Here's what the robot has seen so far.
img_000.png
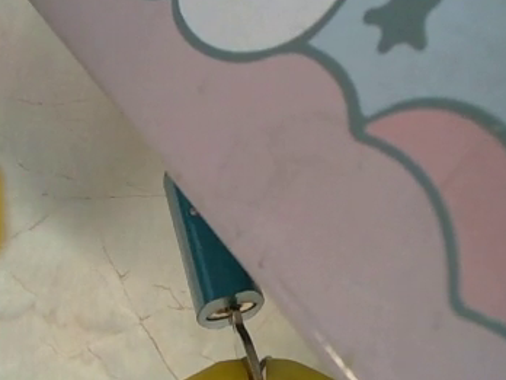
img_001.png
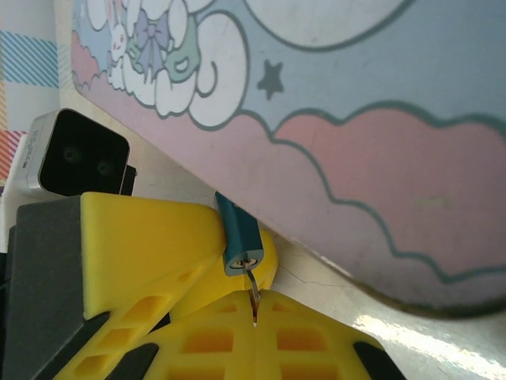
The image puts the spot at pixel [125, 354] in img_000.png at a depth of 0.15 m.
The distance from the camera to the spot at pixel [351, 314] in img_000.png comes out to 0.04 m.
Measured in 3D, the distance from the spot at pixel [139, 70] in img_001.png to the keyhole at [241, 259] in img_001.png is 0.06 m.
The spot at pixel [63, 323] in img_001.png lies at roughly 0.07 m from the camera.
